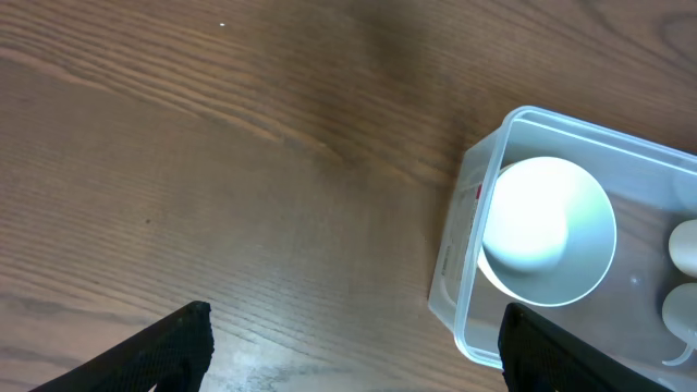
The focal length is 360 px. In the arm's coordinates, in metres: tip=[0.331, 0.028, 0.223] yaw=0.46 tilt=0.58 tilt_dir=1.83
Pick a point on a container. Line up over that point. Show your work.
Container: at (645, 172)
Where the gripper would land: (318, 260)
Error right in the picture ≈ 0.273 m
Error up in the picture ≈ 0.078 m
Picture right, in the arm's axes = (cos(yaw), sin(yaw)) = (cos(0.46), sin(0.46)) = (0.896, 0.444)
Picture up, in the arm's axes = (-sin(yaw), cos(yaw)) = (-0.444, 0.896)
Move = error right · picture right + error up · picture up = 0.273 · (0.896, 0.444) + 0.078 · (-0.444, 0.896) = (0.210, 0.191) m
Goal = tip + move = (0.331, 0.028) + (0.210, 0.191) = (0.541, 0.219) m
Distance to move = √(0.210² + 0.191²) = 0.284 m
Already lined up (within 0.02 m)? 0.284 ≥ 0.02, so no
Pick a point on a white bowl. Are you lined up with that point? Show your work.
White bowl: at (548, 278)
Where the gripper would land: (318, 260)
Error right in the picture ≈ 0.198 m
Error up in the picture ≈ -0.012 m
Picture right, in the arm's axes = (cos(yaw), sin(yaw)) = (cos(0.46), sin(0.46)) = (0.896, 0.444)
Picture up, in the arm's axes = (-sin(yaw), cos(yaw)) = (-0.444, 0.896)
Move = error right · picture right + error up · picture up = 0.198 · (0.896, 0.444) + (-0.012) · (-0.444, 0.896) = (0.183, 0.077) m
Goal = tip + move = (0.331, 0.028) + (0.183, 0.077) = (0.514, 0.105) m
Distance to move = √(0.183² + 0.077²) = 0.199 m
Lined up (within 0.02 m)? 0.199 ≥ 0.02, so no
